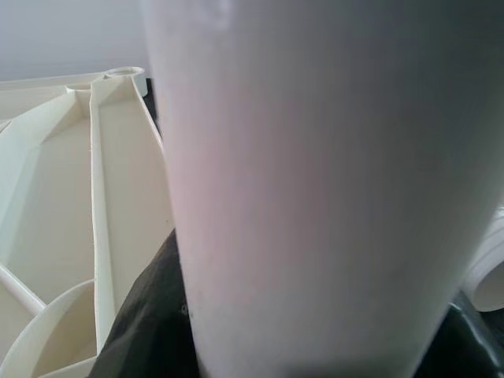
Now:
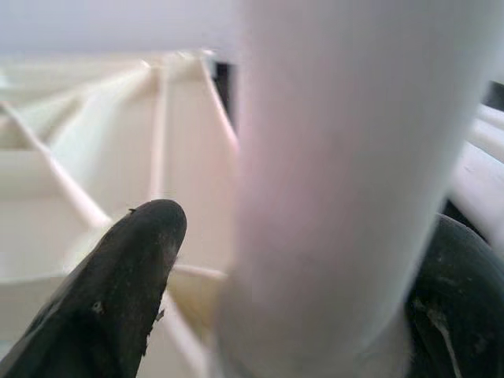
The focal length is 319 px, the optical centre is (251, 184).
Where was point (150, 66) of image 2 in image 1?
[72, 91]
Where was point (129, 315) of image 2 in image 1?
on the gripper
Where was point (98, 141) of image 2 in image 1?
[25, 193]
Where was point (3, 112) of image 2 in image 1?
out of view
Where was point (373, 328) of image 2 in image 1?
out of view
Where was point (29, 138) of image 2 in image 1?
out of view
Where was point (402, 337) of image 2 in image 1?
out of view
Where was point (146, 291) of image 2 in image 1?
on the gripper
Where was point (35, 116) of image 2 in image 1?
out of view
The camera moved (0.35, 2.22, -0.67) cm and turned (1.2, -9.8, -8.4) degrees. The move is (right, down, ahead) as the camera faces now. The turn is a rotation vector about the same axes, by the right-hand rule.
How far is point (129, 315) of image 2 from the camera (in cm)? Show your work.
In image 1: it moves with the camera, so can't triangulate
Estimated depth ≈ 6.2 cm
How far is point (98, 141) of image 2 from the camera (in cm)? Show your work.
In image 1: (25, 193)
Lens distortion: small
With the camera's turn undone = (25, 193) rotated by (-1.2, 9.8, 8.4) degrees = (99, 172)
Parallax in y = 172 − 141 = 31 px
Pixels from centre = 172 − 184 = -12 px
Depth = (focal length × move down − pixels from centre × move ahead) / parallax = (319 × 2.22 − (-12) × (-0.67)) / 31 = (708.18 − 8.04) / 31 = 700.14 / 31 = 22.6 cm
